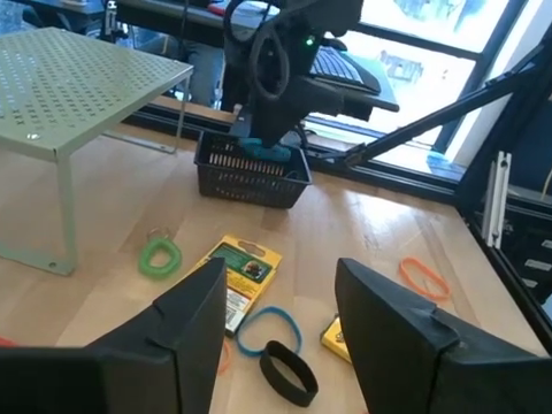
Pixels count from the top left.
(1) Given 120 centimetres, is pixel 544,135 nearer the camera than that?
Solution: Nope
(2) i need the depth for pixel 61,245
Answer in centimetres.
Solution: I'd estimate 35.7 centimetres.
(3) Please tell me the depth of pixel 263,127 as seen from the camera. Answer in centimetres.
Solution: Roughly 47.3 centimetres.
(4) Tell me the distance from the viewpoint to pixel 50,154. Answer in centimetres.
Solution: Estimated at 25.3 centimetres.
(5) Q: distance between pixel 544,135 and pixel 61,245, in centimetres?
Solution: About 353.1 centimetres, straight-line.
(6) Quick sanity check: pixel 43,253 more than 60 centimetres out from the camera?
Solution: Nope
